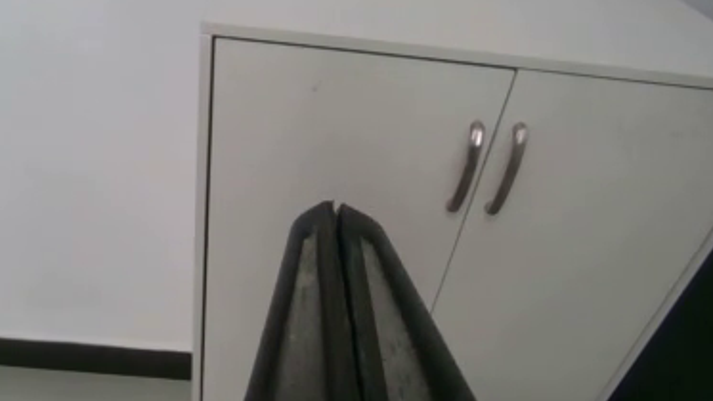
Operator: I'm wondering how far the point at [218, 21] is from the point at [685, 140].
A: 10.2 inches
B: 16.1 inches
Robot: B: 16.1 inches
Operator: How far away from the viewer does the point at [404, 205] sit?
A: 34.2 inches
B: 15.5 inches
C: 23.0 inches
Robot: C: 23.0 inches
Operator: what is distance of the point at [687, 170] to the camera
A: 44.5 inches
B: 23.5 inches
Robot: B: 23.5 inches
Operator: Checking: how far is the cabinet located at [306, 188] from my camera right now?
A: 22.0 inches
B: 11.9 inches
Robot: A: 22.0 inches
